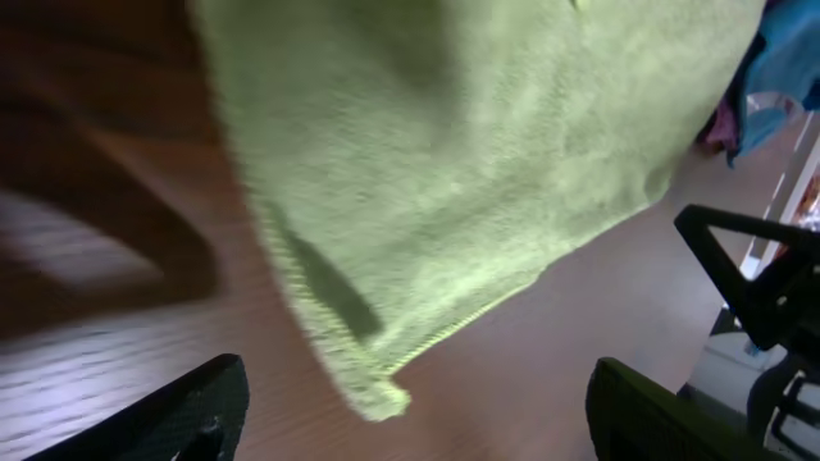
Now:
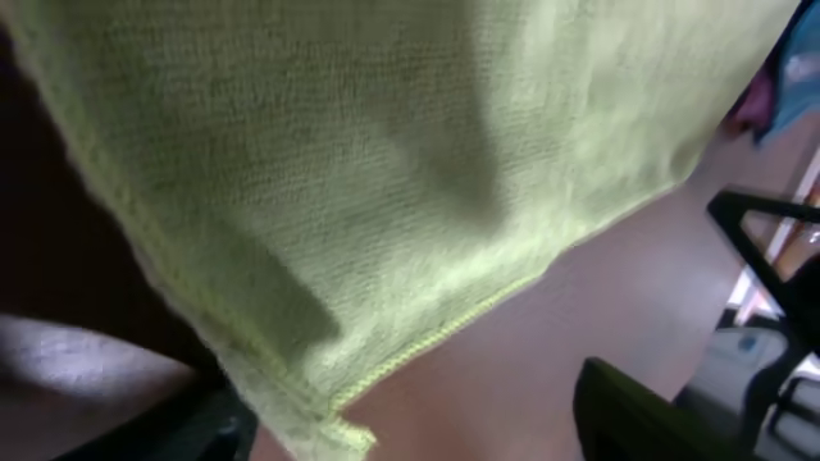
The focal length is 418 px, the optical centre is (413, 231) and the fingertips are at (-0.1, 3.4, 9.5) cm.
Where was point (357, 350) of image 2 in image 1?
[395, 340]
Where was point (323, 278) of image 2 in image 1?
[374, 289]
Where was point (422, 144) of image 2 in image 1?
[441, 195]
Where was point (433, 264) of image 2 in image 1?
[449, 278]
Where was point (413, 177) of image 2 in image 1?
[436, 219]
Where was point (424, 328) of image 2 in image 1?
[442, 325]
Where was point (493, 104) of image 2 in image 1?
[490, 162]
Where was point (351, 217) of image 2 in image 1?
[394, 247]
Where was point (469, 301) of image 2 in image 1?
[476, 305]
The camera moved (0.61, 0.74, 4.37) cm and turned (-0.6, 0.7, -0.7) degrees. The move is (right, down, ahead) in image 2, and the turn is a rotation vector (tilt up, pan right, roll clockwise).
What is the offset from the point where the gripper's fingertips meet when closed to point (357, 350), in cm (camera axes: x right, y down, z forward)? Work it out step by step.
Match in image 1: (395, 340)
Lens distortion: small
Without the rotation = (395, 340) rotated by (0.6, -0.7, 0.7) degrees = (389, 335)
Parallax in x = 389 - 357 = 32 px
Pixels from centre = 389 - 413 = -24 px
Depth = (focal length × move right - pixels from centre × move ahead) / parallax = (418 × 0.61 - (-24) × 4.37) / 32 = (254.98 - (-104.88)) / 32 = 359.86 / 32 = 11.2 cm
Right of the camera = (x - centre x) × depth / focal length = (357 - 413) × 11.2 / 418 = -1.5 cm
Down from the camera = (y - centre y) × depth / focal length = (350 - 231) × 11.2 / 418 = 3.2 cm
From the fingertips = (right, down, depth) - fingertips = (-1.5, 3.2, 11.2) - (-0.1, 3.4, 9.5) = (-1.4, -0.2, 1.7) cm
Between the fingers? no
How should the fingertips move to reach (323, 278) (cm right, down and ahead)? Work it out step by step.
Match in image 1: (374, 289)
Lens distortion: small
Without the rotation = (374, 289) rotated by (0.6, -0.7, 0.7) degrees = (368, 284)
Parallax in x = 368 - 323 = 45 px
Pixels from centre = 368 - 413 = -45 px
Depth = (focal length × move right - pixels from centre × move ahead) / parallax = (418 × 0.61 - (-45) × 4.37) / 45 = (254.98 - (-196.65)) / 45 = 451.63 / 45 = 10.0 cm
Right of the camera = (x - centre x) × depth / focal length = (323 - 413) × 10.0 / 418 = -2.2 cm
Down from the camera = (y - centre y) × depth / focal length = (278 - 231) × 10.0 / 418 = 1.1 cm
From the fingertips = (right, down, depth) - fingertips = (-2.2, 1.1, 10.0) - (-0.1, 3.4, 9.5) = (-2.1, -2.3, 0.5) cm
Between the fingers? maybe
